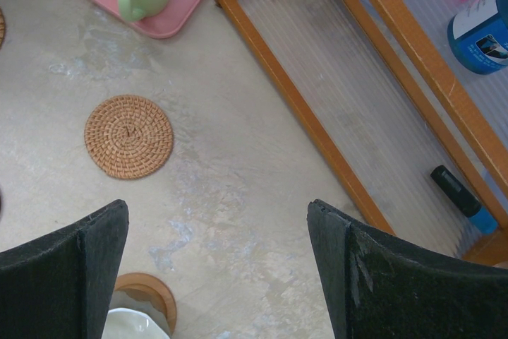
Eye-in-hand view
Splitting the image down the middle, would the left piece hold less or more of the pink tray at column 159, row 26 than the right piece? Answer: more
Where would the tan coaster at column 128, row 134 land, top or bottom, once the image is given a quarter-turn clockwise? Answer: top
